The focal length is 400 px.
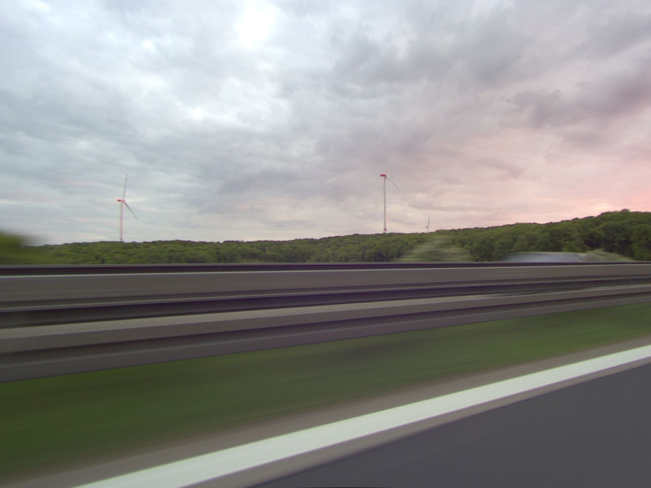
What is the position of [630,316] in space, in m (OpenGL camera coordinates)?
(6.47, -1.47, -8.12)

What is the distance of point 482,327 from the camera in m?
6.32

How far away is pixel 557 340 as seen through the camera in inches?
236

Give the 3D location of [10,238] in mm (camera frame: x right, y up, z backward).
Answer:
(-14267, 220, -19024)

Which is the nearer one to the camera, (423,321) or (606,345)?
(423,321)

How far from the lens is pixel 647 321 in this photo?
25.1 feet

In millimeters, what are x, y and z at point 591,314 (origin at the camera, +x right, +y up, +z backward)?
(5052, -1294, -7312)

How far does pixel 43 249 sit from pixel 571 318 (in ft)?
72.6

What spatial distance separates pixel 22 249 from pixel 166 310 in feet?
58.7

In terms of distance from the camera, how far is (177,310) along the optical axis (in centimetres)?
554

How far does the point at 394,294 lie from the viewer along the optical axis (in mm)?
7118

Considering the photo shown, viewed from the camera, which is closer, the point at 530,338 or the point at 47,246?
the point at 530,338

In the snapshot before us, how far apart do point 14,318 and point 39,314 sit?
286mm

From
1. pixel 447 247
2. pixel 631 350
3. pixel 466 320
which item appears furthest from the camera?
pixel 447 247

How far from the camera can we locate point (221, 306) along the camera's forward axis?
5.85 m

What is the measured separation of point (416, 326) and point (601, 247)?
46.1 meters

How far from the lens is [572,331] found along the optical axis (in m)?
6.52

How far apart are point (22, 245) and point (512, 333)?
2118 centimetres

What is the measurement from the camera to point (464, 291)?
829 centimetres

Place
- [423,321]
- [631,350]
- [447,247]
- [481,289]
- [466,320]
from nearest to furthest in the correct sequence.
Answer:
[423,321] < [466,320] < [631,350] < [481,289] < [447,247]

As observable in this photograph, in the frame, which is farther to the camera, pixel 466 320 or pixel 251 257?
pixel 251 257

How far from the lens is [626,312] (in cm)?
793

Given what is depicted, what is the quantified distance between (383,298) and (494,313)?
211 cm
